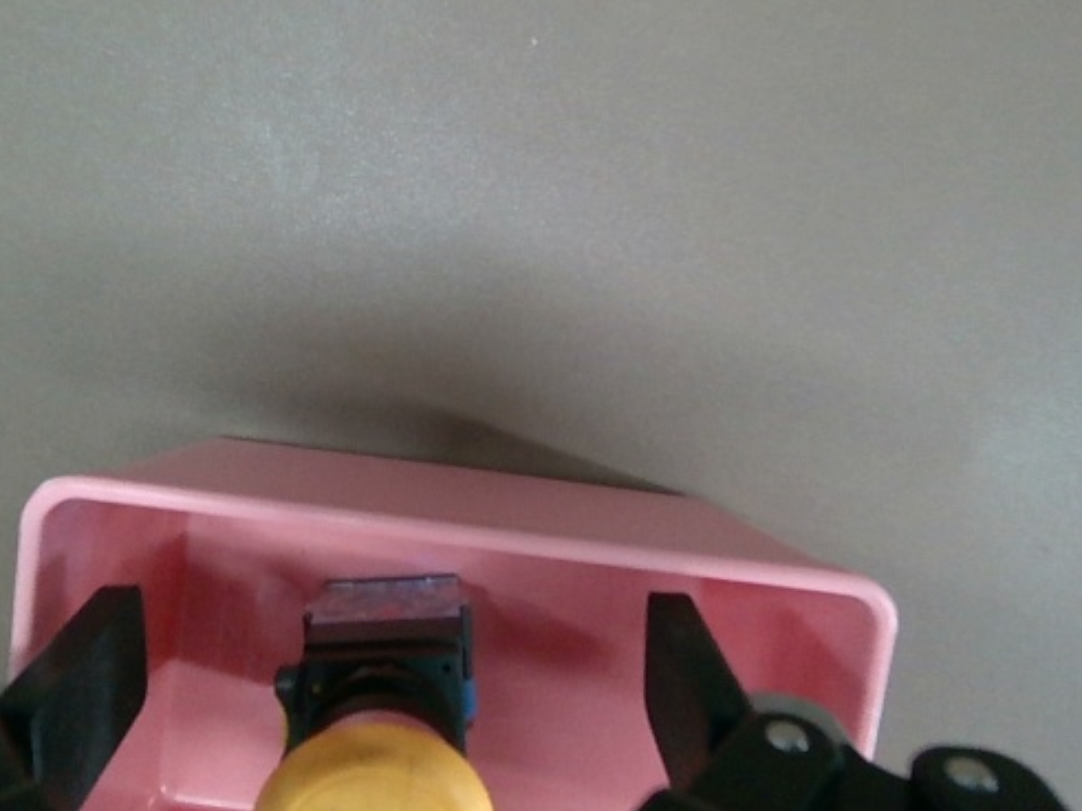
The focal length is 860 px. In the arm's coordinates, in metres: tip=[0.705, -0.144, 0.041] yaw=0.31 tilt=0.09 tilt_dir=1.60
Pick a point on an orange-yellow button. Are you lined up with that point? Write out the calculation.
Orange-yellow button: at (371, 774)
Where the gripper would land: (409, 541)
Offset right in the picture ≈ -0.004 m
Offset up in the picture ≈ -0.010 m
Picture right, in the arm's axes = (cos(yaw), sin(yaw)) = (cos(0.31), sin(0.31)) = (0.952, 0.305)
Picture up, in the arm's axes = (-sin(yaw), cos(yaw)) = (-0.305, 0.952)
Move = offset right · picture right + offset up · picture up = -0.004 · (0.952, 0.305) + (-0.010) · (-0.305, 0.952) = (-0.001, -0.011) m
Goal = tip + move = (0.705, -0.144) + (-0.001, -0.011) = (0.704, -0.155) m
Distance to move = √((-0.001)² + (-0.011)²) = 0.011 m
Lined up (within 0.02 m)? 0.011 < 0.02, so yes
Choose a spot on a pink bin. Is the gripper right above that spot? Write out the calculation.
Pink bin: at (477, 532)
Where the gripper would land: (409, 541)
Offset right in the picture ≈ 0.013 m
Offset up in the picture ≈ 0.021 m
Picture right, in the arm's axes = (cos(yaw), sin(yaw)) = (cos(0.31), sin(0.31)) = (0.952, 0.305)
Picture up, in the arm's axes = (-sin(yaw), cos(yaw)) = (-0.305, 0.952)
Move = offset right · picture right + offset up · picture up = 0.013 · (0.952, 0.305) + 0.021 · (-0.305, 0.952) = (0.006, 0.024) m
Goal = tip + move = (0.705, -0.144) + (0.006, 0.024) = (0.711, -0.120) m
Distance to move = √(0.006² + 0.024²) = 0.025 m
Lined up (within 0.02 m)? 0.025 ≥ 0.02, so no
